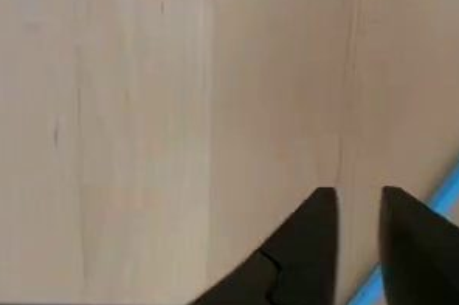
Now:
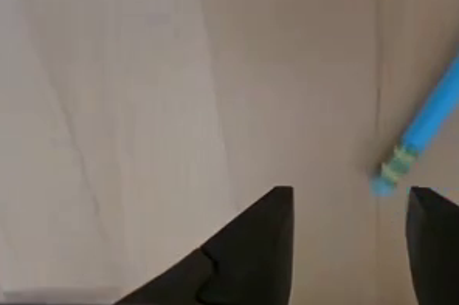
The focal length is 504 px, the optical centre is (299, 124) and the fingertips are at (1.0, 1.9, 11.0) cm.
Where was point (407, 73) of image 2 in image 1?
[352, 260]
